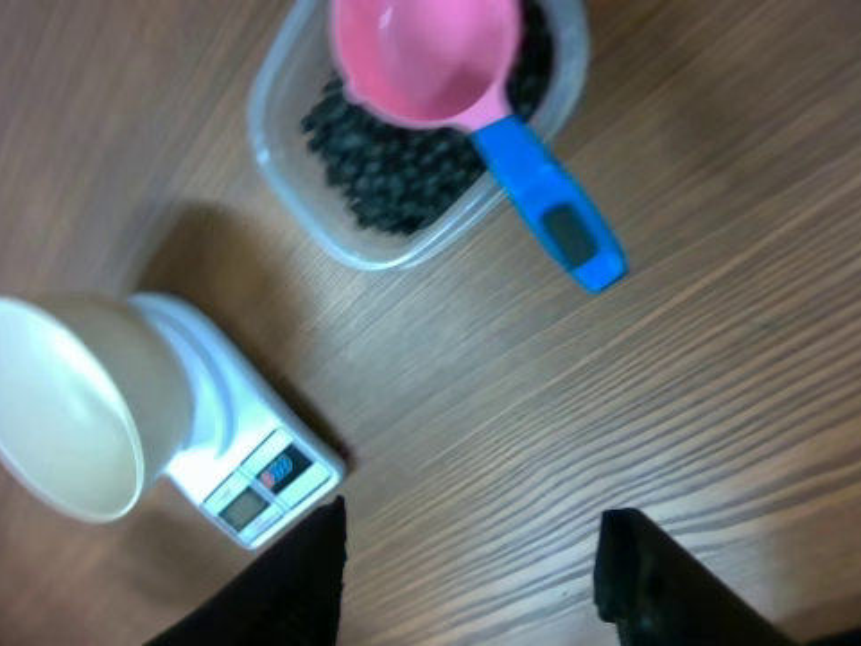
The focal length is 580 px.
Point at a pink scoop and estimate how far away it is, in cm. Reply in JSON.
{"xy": [424, 51], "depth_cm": 25.0}
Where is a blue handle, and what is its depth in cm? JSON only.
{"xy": [547, 196], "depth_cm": 23.6}
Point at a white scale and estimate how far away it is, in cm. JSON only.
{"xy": [253, 469], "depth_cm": 45.5}
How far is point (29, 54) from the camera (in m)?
0.41
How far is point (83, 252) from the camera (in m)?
0.47
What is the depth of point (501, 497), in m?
0.40
